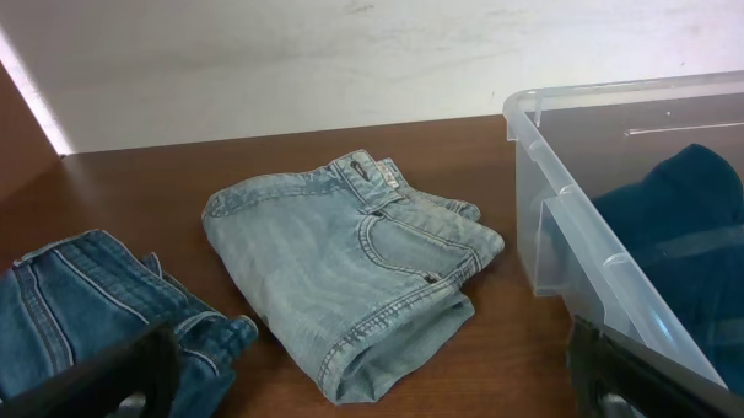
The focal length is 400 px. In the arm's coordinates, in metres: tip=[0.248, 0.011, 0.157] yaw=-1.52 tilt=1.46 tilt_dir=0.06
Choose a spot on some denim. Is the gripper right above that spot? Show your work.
Denim: at (351, 251)
Where the gripper would land: below the picture
Gap right in the picture ≈ -0.034 m
Gap up in the picture ≈ 0.195 m
Picture right, in the arm's axes = (cos(yaw), sin(yaw)) = (cos(-1.52), sin(-1.52)) = (0.051, -0.999)
Picture up, in the arm's axes = (-sin(yaw), cos(yaw)) = (0.999, 0.051)
Move = gap right × picture right + gap up × picture up = -0.034 × (0.051, -0.999) + 0.195 × (0.999, 0.051) = (0.193, 0.044) m
Target = tip + move = (0.248, 0.011) + (0.193, 0.044) = (0.441, 0.055) m
Length of the move = √(0.193² + 0.044²) = 0.198 m
Lined up (within 0.02 m)? 0.198 ≥ 0.02, so no
